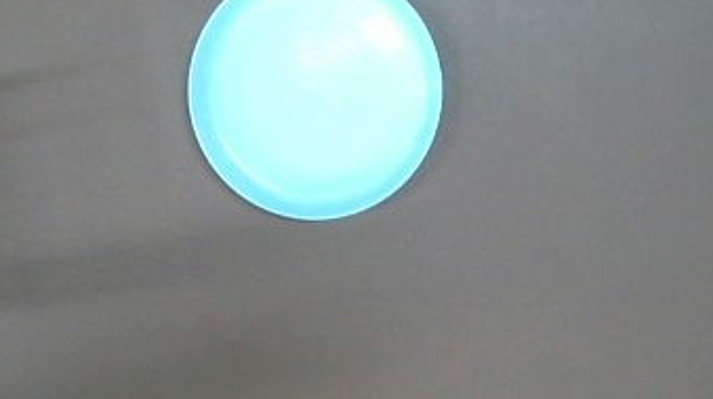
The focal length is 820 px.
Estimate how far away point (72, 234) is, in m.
0.637
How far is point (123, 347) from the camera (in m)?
0.655
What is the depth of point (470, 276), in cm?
63.9
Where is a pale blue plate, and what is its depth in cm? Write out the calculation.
Pixel: (314, 80)
Endpoints: (190, 91), (440, 91)
Apparent size = 440 - 190 = 250 px
Real size ≈ 18.5 cm
Distance = focal length × real size / apparent size = 820 × 18.5 / 250 = 60.7 cm
